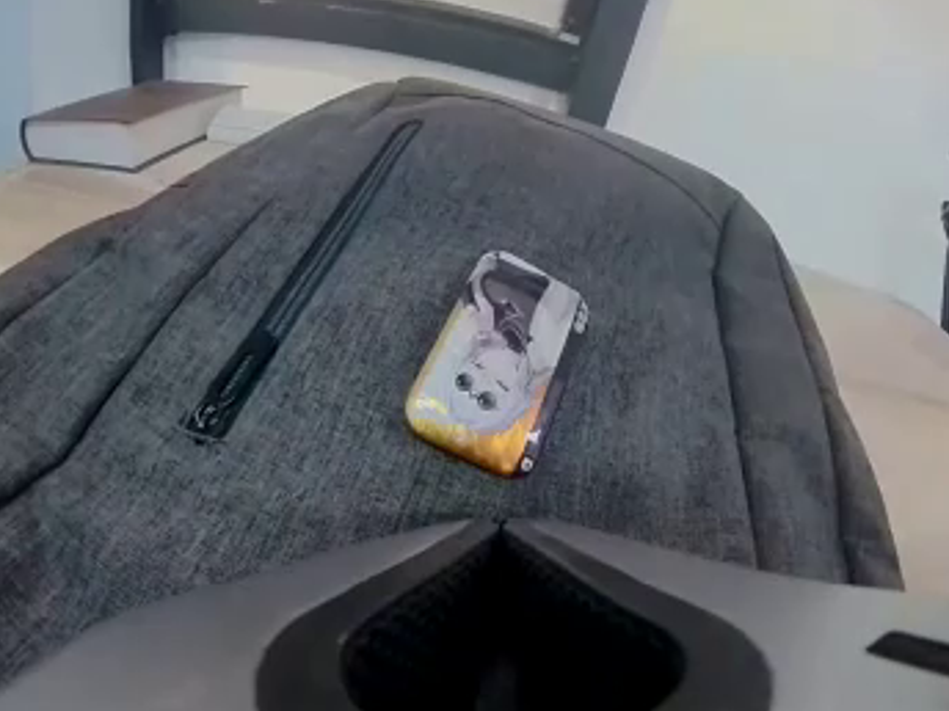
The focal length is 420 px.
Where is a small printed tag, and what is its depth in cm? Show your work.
Location: (497, 367)
Opposite edges: (440, 334), (551, 389)
Size in the image = √((551 − 440)² + (389 − 334)²) = 124 px
True size ≈ 4.0 cm
Distance = focal length × true size ÷ size in the image = 420 × 4.0 ÷ 124 = 13.5 cm
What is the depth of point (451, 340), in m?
0.132
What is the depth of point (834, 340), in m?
0.355
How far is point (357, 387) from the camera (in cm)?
12.5
